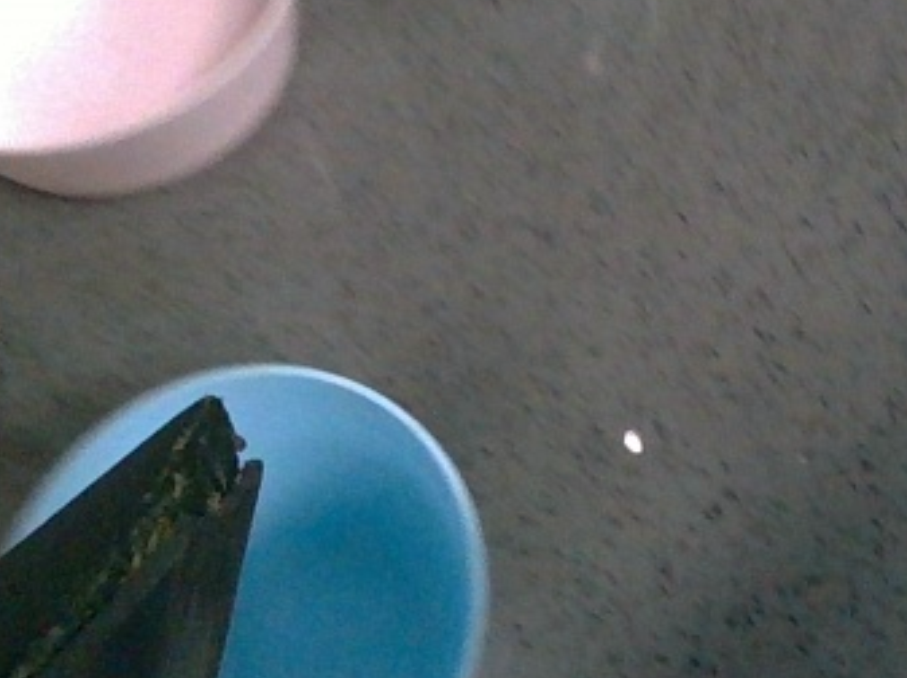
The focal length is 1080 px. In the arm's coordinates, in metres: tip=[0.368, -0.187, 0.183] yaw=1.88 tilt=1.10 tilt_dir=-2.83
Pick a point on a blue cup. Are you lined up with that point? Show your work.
Blue cup: at (351, 655)
Where the gripper would land if it went straight down: (599, 670)
Offset right in the picture ~ -0.055 m
Offset up in the picture ~ 0.002 m
Picture right, in the arm's axes = (cos(yaw), sin(yaw)) = (cos(1.88), sin(1.88)) = (-0.304, 0.953)
Picture up, in the arm's axes = (-sin(yaw), cos(yaw)) = (-0.953, -0.304)
Move = offset right * picture right + offset up * picture up = -0.055 * (-0.304, 0.953) + 0.002 * (-0.953, -0.304) = (0.015, -0.053) m
Goal = tip + move = (0.368, -0.187) + (0.015, -0.053) = (0.383, -0.240) m
Length of the move = sqrt(0.015**2 + (-0.053)**2) = 0.055 m
Lined up (within 0.02 m)? 0.055 >= 0.02, so no
